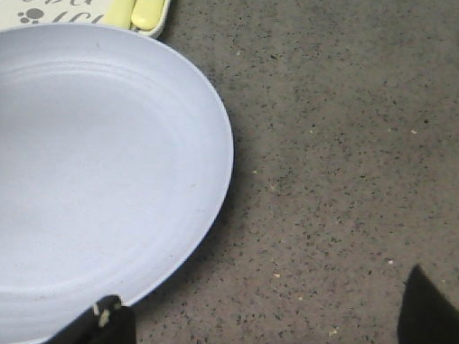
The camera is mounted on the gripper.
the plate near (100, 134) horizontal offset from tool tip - Left by 109 millimetres.
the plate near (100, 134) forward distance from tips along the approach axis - 199 millimetres.
